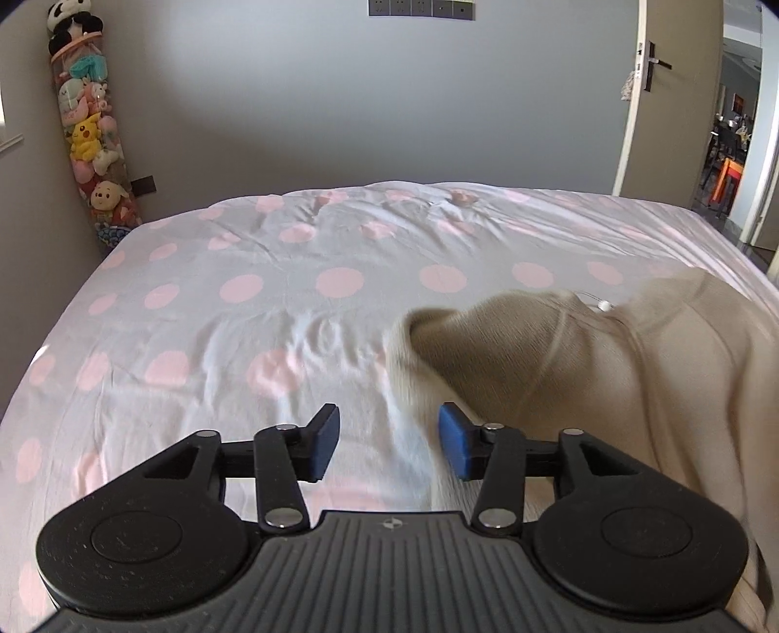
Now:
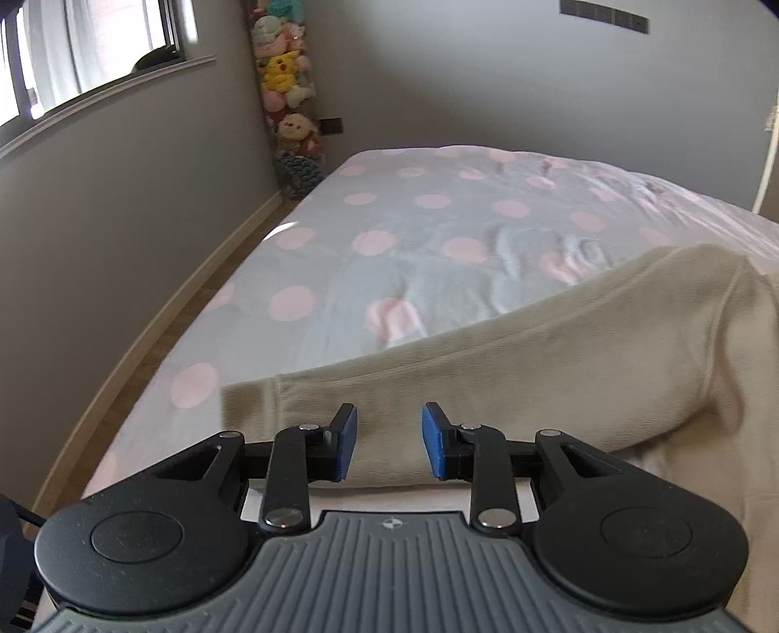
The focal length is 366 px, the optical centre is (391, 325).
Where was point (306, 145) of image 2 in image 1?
[118, 214]
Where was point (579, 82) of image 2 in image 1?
[394, 88]
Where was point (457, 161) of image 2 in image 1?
[214, 225]
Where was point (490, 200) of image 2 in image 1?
[224, 279]
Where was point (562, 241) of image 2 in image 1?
[291, 325]
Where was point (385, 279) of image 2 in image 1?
[91, 423]
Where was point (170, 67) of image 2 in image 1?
out of view
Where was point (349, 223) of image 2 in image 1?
[83, 342]
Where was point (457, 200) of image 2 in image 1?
[188, 287]
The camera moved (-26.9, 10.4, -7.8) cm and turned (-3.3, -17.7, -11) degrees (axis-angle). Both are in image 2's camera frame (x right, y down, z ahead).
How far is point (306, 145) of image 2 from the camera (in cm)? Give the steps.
In image 1: (118, 214)
Lens distortion: too large to triangulate
Depth ≈ 161.7 cm
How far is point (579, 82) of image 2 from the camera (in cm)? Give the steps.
In image 1: (394, 88)
Lens distortion: too large to triangulate
Depth ≈ 120.0 cm
